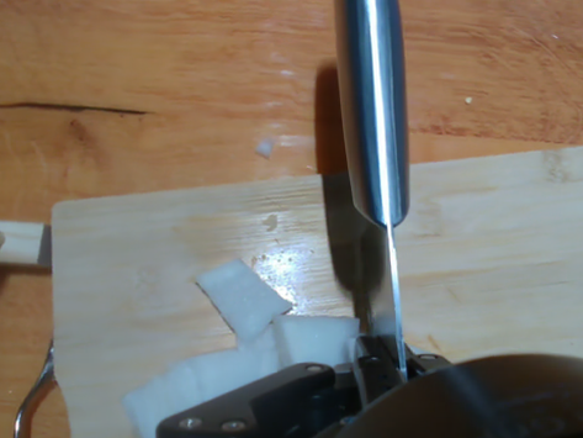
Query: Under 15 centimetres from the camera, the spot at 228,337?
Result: no
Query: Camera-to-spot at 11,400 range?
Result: 25.6 centimetres
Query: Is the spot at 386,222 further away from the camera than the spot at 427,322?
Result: no
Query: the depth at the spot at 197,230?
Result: 25.9 centimetres
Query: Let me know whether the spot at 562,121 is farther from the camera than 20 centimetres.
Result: yes
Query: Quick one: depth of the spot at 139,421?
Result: 23.3 centimetres
